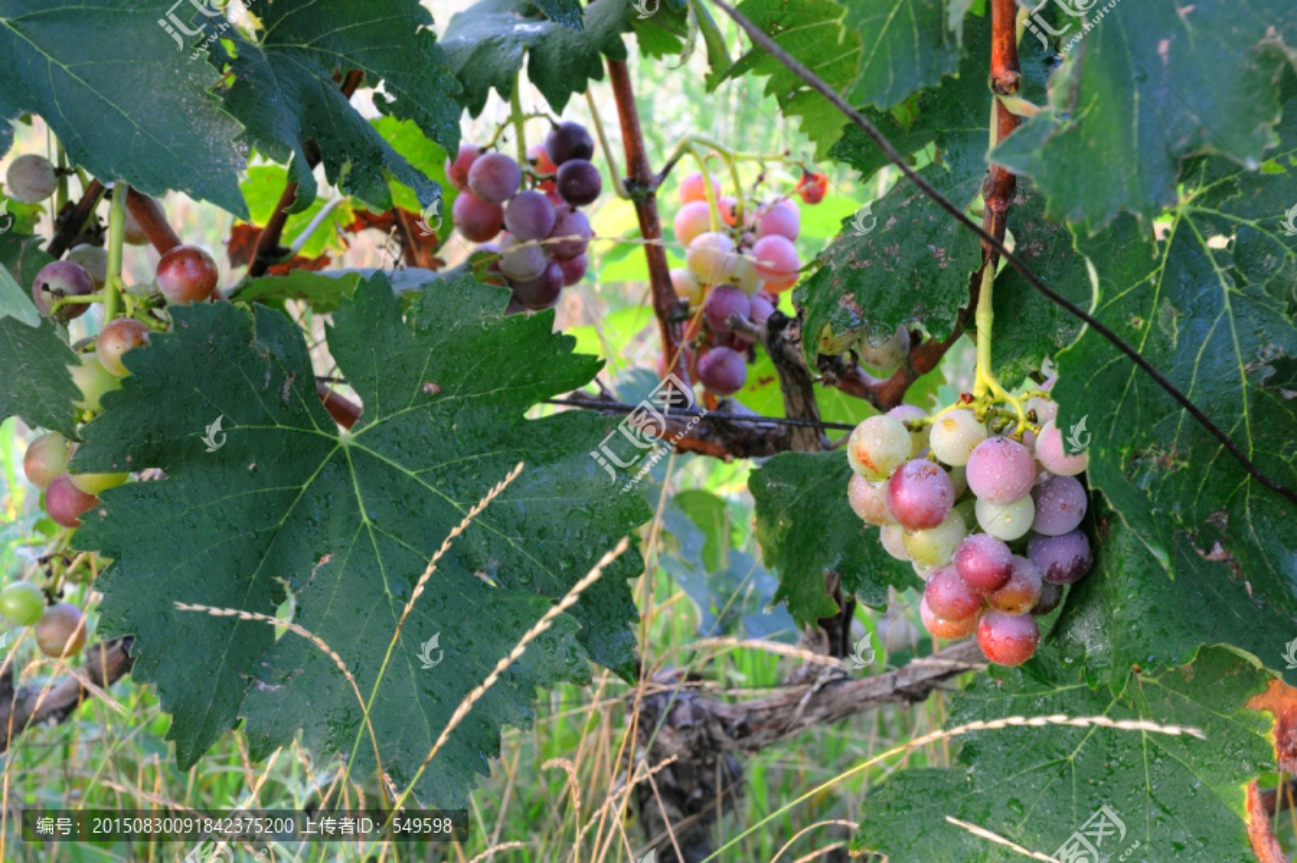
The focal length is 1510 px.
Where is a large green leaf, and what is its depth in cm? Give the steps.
Pixel: (358, 526)
Edges: (90, 517), (639, 522)
Size in pixels = sqrt((639 - 90)^2 + (522 - 517)^2) = 549 px
Real size: about 19.3 cm
Distance = focal length * real size / size in pixels = 1510 * 19.3 / 549 = 53.1 cm
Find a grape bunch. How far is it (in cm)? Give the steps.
Pixel: (977, 519)
Edges: (894, 409), (1046, 611)
Size in pixels = sqrt((1046 - 894)^2 + (611 - 409)^2) = 253 px
Real size: about 7.9 cm
Distance = focal length * real size / size in pixels = 1510 * 7.9 / 253 = 47.2 cm
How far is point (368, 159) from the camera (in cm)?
55.2
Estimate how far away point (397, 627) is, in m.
0.522
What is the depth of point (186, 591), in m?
0.514
